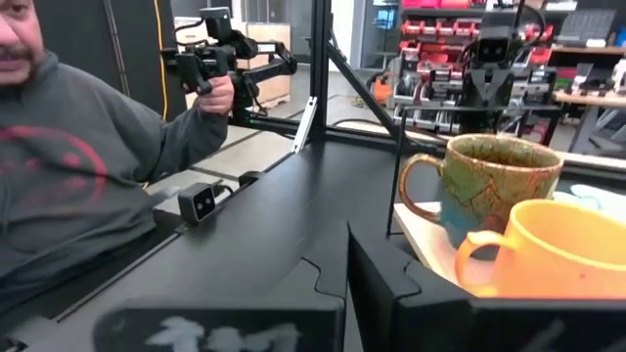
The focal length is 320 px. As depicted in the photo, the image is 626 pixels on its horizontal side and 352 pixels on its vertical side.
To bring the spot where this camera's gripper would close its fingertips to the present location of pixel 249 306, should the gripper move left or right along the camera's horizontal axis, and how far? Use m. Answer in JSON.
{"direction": "left", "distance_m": 0.018}

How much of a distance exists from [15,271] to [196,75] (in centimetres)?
49.1

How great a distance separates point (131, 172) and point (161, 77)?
2.064 m

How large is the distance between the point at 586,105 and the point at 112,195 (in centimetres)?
264.2

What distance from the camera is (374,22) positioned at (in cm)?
453.5

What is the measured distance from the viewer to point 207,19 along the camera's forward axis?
730 millimetres

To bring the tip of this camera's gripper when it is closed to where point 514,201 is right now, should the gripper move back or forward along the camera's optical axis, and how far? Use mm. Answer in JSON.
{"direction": "forward", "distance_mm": 169}

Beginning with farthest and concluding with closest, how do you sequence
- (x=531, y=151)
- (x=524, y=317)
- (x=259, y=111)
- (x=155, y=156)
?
(x=259, y=111), (x=155, y=156), (x=531, y=151), (x=524, y=317)

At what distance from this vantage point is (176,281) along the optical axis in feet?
1.153

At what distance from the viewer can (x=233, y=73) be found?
2.635 feet

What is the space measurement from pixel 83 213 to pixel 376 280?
27.87 inches

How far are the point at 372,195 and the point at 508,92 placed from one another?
0.261m

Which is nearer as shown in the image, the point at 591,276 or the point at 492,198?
the point at 591,276

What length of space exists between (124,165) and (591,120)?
8.680ft

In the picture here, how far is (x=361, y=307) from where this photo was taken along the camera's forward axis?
0.083 metres

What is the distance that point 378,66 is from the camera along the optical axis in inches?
187.52

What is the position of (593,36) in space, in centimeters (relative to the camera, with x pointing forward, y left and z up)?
(319.0, -282.6, 143.6)

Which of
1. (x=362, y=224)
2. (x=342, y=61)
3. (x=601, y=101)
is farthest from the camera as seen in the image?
(x=601, y=101)

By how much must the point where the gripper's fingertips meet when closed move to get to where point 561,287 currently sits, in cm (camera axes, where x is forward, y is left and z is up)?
(9.8, -15.3, -5.4)

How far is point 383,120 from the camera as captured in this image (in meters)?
0.728

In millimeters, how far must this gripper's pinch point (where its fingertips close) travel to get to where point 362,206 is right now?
404

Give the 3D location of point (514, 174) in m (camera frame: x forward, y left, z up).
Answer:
(0.268, -0.170, 0.003)

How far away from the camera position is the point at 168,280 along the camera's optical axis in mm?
351

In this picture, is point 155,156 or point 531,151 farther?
point 155,156

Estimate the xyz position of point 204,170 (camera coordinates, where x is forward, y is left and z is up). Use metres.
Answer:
(2.529, 0.878, 0.059)

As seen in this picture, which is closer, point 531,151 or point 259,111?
point 531,151

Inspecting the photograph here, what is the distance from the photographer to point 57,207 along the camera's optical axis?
1.883ft
